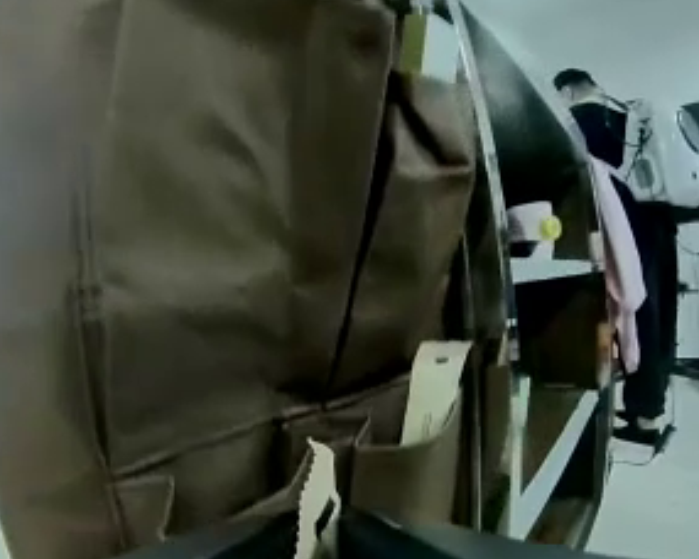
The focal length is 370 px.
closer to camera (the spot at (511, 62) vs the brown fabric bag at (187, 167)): The brown fabric bag at (187, 167).
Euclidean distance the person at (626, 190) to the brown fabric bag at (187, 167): 1773 mm.
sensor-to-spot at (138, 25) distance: 98 mm.
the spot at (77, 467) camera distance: 107 mm.
